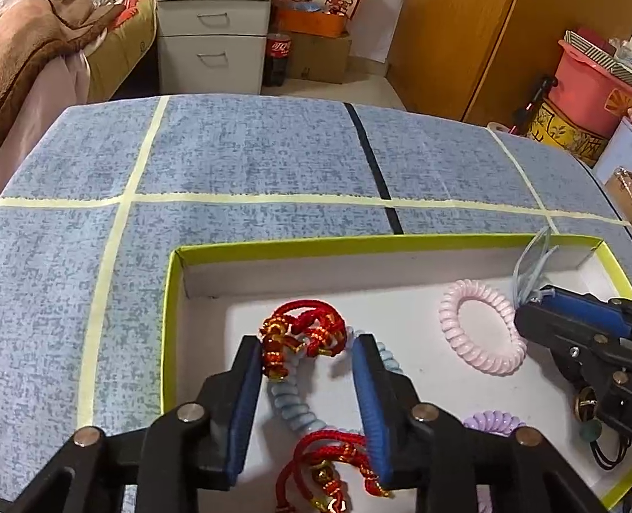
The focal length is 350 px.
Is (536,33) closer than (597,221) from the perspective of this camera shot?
No

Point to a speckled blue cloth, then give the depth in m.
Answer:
[254,147], 0.225 m

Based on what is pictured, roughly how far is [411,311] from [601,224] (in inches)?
10.53

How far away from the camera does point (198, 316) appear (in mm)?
143

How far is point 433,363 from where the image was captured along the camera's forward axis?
15.0 centimetres

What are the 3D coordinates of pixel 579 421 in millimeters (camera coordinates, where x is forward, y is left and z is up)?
(137, -146, -90)

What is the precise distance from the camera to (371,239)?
15.0cm

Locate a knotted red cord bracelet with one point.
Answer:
(305, 330)

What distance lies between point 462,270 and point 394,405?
11.6cm

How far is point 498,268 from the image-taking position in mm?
183

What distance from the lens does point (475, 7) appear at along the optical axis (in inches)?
31.34

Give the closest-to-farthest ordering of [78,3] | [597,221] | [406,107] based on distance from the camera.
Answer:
[597,221]
[78,3]
[406,107]

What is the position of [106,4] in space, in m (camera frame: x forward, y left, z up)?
(0.758, 0.660, 0.806)

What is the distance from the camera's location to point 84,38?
580 mm

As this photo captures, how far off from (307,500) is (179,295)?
0.090 m

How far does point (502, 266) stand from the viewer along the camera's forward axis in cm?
18.3

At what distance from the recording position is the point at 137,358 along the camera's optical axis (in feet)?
0.417

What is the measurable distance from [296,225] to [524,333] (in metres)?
0.132

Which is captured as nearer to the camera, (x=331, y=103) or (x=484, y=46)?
(x=331, y=103)
